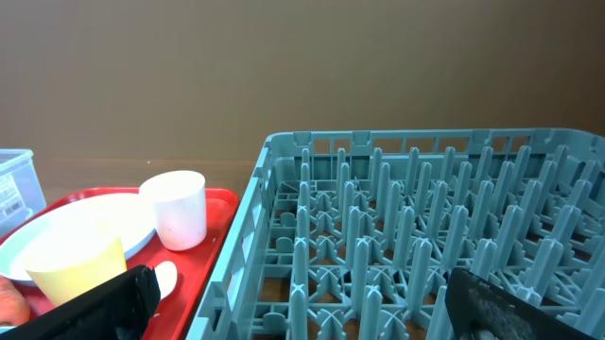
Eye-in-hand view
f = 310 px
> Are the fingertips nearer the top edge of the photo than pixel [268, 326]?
Yes.
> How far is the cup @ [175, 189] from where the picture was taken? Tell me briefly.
Depth: 374 mm.
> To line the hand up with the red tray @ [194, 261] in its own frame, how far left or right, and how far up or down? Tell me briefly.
Move the gripper 128 mm left and 182 mm down.
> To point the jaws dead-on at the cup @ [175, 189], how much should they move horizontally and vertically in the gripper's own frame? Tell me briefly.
Shift 154 mm left and 107 mm down.
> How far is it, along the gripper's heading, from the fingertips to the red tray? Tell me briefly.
215 mm in the pointing direction.
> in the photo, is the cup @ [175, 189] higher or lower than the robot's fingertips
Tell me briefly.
The cup @ [175, 189] is higher in the photo.
